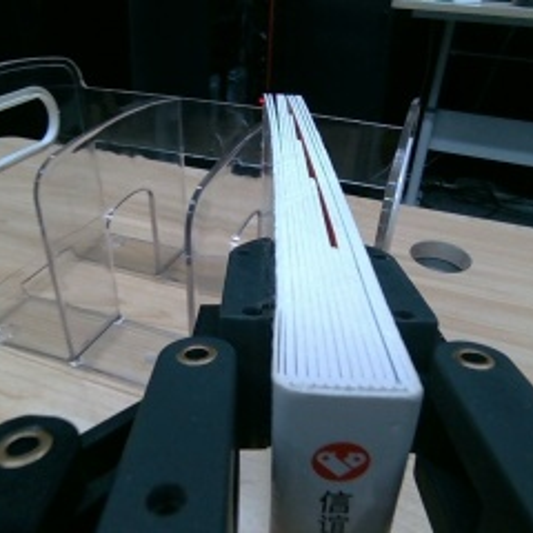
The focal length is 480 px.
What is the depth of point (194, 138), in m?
0.336
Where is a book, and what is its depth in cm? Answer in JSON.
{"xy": [345, 380], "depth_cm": 6.3}
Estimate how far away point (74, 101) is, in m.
0.339
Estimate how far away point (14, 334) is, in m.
0.306
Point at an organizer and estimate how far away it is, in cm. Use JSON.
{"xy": [89, 185], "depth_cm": 26.0}
